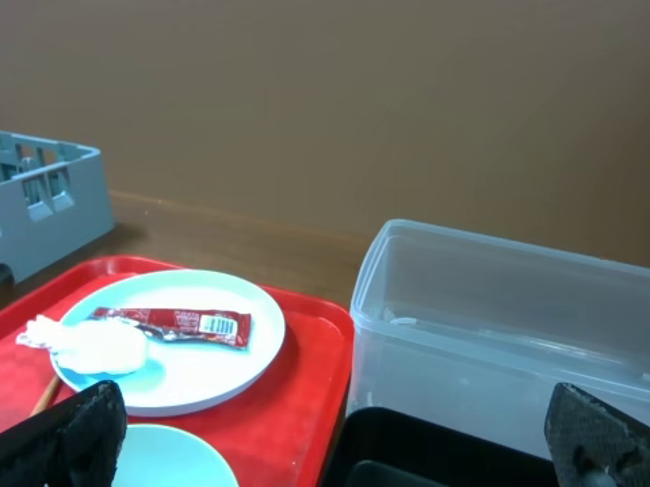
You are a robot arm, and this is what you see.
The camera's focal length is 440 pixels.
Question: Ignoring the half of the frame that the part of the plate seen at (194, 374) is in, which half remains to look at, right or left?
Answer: Right.

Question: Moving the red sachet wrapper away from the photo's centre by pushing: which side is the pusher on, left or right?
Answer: Right.

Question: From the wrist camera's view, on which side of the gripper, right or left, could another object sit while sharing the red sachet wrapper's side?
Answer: Left.

